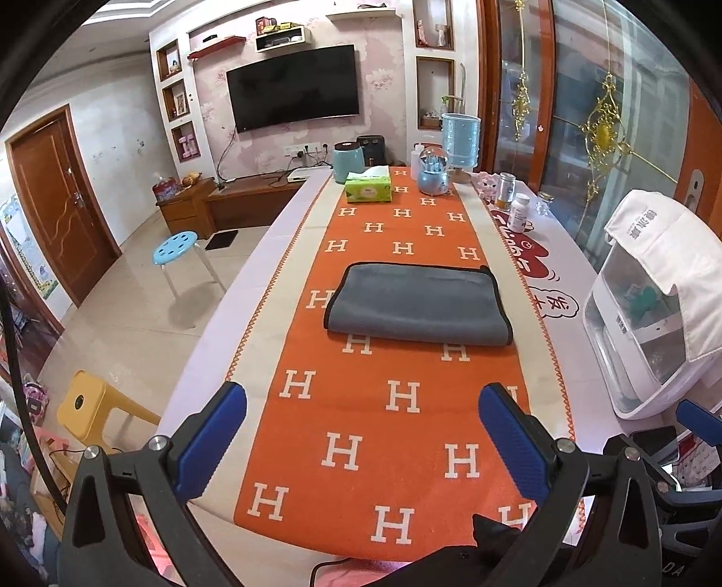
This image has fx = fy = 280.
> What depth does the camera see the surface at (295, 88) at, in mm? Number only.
1670
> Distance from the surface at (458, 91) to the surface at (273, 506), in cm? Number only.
240.0
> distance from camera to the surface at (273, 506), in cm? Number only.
25.8
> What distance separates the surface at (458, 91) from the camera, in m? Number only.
1.530
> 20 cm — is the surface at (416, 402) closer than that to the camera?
no
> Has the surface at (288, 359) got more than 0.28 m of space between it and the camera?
yes
